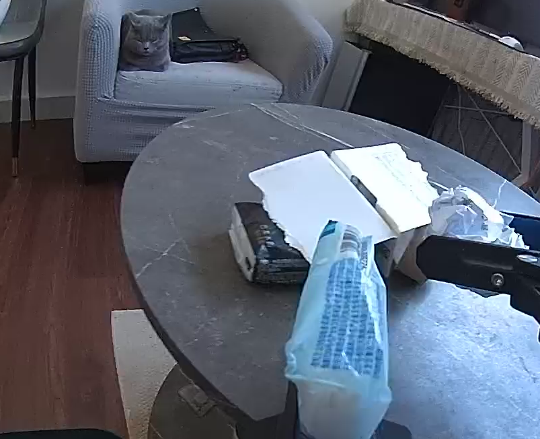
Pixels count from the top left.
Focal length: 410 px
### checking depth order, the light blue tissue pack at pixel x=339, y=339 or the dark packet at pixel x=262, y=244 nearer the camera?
The light blue tissue pack.

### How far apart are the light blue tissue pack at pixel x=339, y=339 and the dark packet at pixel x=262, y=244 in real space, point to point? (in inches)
4.9 in.

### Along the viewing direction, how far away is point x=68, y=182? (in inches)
46.5 in.

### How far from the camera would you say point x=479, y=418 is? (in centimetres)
16.8 cm.

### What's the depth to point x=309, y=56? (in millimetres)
1117 mm.

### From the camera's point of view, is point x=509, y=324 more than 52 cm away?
Nope.

